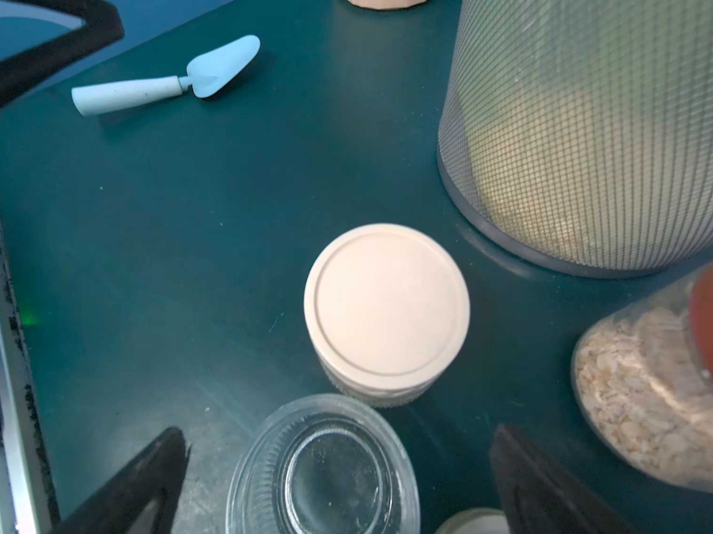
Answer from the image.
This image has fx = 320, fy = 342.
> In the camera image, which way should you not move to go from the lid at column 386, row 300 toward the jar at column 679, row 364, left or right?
left
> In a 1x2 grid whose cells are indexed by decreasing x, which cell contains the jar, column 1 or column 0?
column 0
